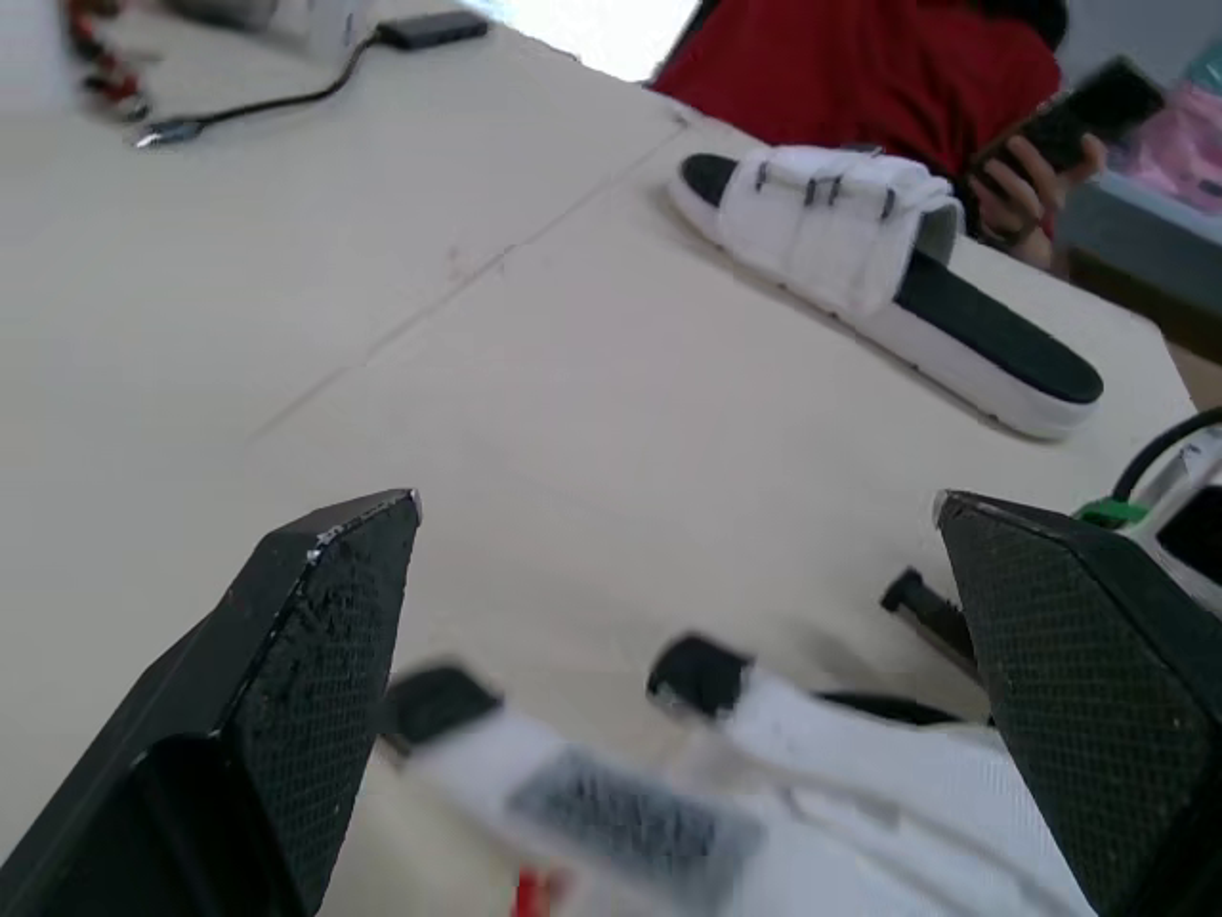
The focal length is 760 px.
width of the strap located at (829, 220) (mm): 81
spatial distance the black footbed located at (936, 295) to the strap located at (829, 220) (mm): 74
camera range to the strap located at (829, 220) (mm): 382
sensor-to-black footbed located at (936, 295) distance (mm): 400
